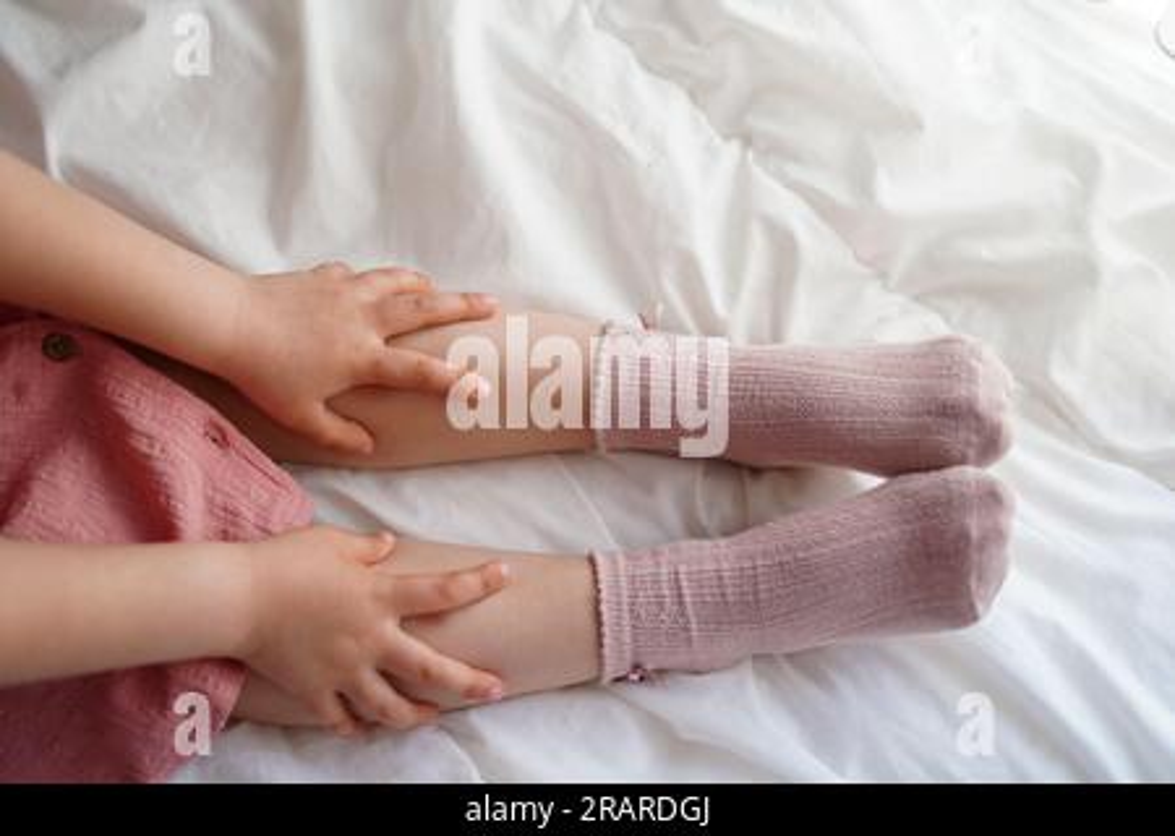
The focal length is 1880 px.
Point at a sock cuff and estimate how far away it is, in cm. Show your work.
Position in the image: (614, 617)
Edges: (607, 552), (620, 677)
Span in pixels = sqrt((620 - 607)^2 + (677 - 552)^2) = 126 px
Physical span: about 5.4 cm
Distance from the camera = focal length * physical span / span in pixels = 1880 * 5.4 / 126 = 80.6 cm
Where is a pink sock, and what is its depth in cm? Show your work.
Position in the image: (808, 578)
Edges: (604, 625), (1006, 531)
Span in pixels = sqrt((1006 - 604)^2 + (625 - 531)^2) = 413 px
Physical span: about 18.0 cm
Distance from the camera = focal length * physical span / span in pixels = 1880 * 18.0 / 413 = 81.9 cm
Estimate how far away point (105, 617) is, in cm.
75.0
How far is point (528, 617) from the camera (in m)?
0.808
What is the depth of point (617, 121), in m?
0.905
